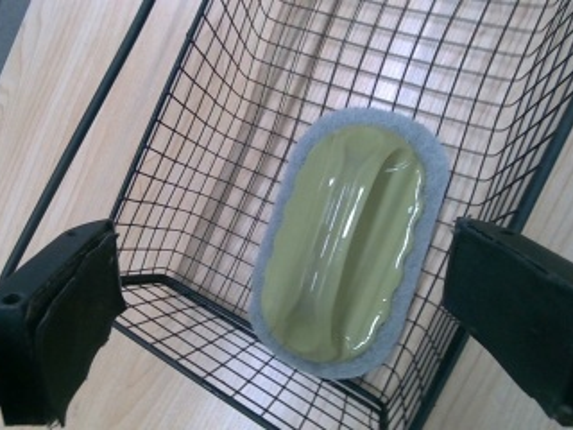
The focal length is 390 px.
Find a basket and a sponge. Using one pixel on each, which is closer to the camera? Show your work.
Basket: at (480, 67), depth ≈ 19.9 cm
Sponge: at (362, 189), depth ≈ 16.9 cm
Compare the depths: 16.9 < 19.9
Answer: sponge
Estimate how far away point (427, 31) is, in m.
0.210
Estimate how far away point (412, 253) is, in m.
0.180
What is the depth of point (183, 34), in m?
0.269
